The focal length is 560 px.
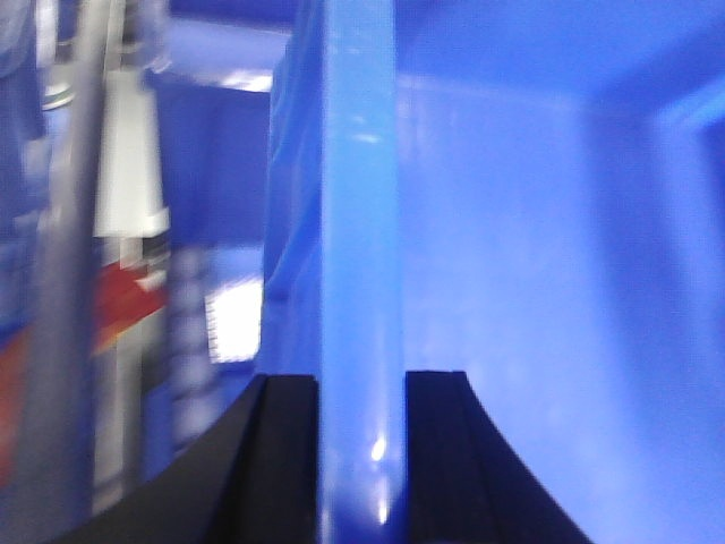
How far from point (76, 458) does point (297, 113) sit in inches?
10.94

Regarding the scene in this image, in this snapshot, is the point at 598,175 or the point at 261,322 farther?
the point at 598,175

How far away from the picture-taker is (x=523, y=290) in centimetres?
29.3

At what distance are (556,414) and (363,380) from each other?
0.216 metres

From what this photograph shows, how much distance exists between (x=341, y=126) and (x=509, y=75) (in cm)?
23.2

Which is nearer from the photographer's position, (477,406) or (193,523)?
(193,523)

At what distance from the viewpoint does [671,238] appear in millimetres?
329

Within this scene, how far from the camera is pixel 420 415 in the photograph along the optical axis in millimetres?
92

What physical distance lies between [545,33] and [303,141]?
0.153 m

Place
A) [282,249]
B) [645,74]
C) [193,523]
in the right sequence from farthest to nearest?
[645,74] → [282,249] → [193,523]

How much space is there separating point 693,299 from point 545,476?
13.7 centimetres

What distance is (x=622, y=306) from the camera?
0.306 m

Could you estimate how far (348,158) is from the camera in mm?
112

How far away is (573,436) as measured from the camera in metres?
0.274

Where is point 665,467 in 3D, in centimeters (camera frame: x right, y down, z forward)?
(16.0, 11.0, 28.2)

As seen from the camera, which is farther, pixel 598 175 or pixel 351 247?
pixel 598 175

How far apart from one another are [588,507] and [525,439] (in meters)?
0.041

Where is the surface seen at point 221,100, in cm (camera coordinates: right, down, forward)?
(-9.2, -10.8, 39.5)

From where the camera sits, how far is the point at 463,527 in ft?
0.225

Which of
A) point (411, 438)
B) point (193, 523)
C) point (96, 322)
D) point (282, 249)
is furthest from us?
point (96, 322)

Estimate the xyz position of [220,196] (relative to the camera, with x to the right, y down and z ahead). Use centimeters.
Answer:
(-11.7, -4.9, 49.6)

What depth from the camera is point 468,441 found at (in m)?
0.085

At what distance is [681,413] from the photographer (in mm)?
295
